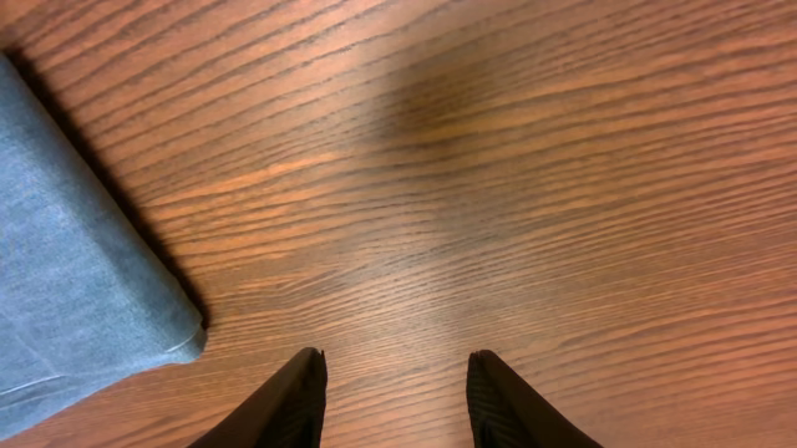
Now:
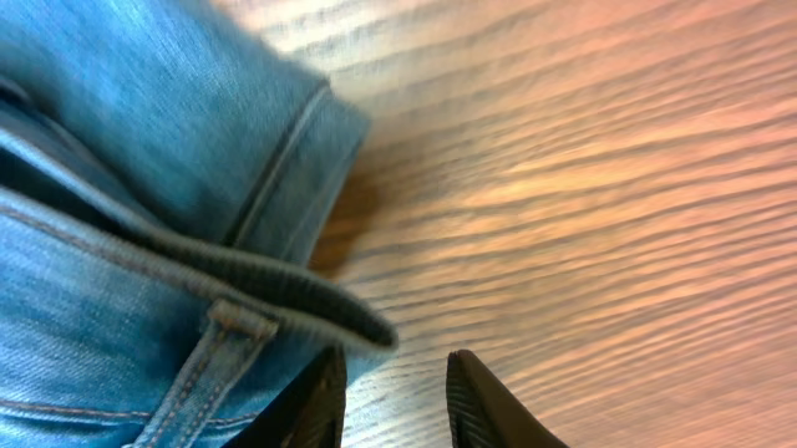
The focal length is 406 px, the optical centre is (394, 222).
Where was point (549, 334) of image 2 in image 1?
[475, 232]
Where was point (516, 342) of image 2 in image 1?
[451, 236]
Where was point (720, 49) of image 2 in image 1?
[608, 22]
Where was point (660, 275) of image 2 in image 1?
[560, 195]
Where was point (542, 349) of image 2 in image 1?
[470, 242]
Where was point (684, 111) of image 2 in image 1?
[577, 72]
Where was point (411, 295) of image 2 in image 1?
[376, 202]
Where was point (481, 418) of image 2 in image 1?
on the gripper
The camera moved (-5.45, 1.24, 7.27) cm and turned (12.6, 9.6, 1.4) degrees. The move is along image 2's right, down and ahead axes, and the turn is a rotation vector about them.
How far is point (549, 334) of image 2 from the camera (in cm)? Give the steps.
Same point in image 1: (475, 232)
Lens distortion: small
Without the rotation = (475, 232) rotated by (-12.6, -9.6, -1.4) degrees = (408, 321)
Shift in x = 408 - 549 = -141 px
Pixels from centre = 408 - 394 = 14 px
Depth = (focal length * move right - pixels from centre * move ahead) / shift = (406 * (-5.45) - 14 * 7.27) / (-141) = (-2212.7 - 101.78) / (-141) = -2314.48 / (-141) = 16.4 cm
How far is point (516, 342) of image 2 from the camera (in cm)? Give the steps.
Same point in image 1: (451, 236)
Lens distortion: small
Without the rotation = (451, 236) rotated by (-12.6, -9.6, -1.4) degrees = (385, 327)
Shift in x = 385 - 516 = -131 px
Pixels from centre = 385 - 394 = -9 px
Depth = (focal length * move right - pixels from centre * move ahead) / shift = (406 * (-5.45) - (-9) * 7.27) / (-131) = (-2212.7 - (-65.43)) / (-131) = -2147.27 / (-131) = 16.4 cm
